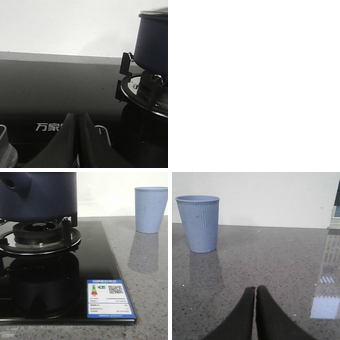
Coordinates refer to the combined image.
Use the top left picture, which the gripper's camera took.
The distance between the lens and the surface at x=6, y=162 is sixteen centimetres.
Measured from the camera, the farther of the surface at x=76, y=34 and the pot @ x=163, y=47 is the surface at x=76, y=34.
For the surface at x=143, y=81 versus the surface at x=118, y=10, the deeper object is the surface at x=118, y=10.
The surface at x=10, y=53 lies at roughly fifty-three centimetres from the camera.
Measured from the camera, the surface at x=141, y=36 is twenty-nine centimetres away.
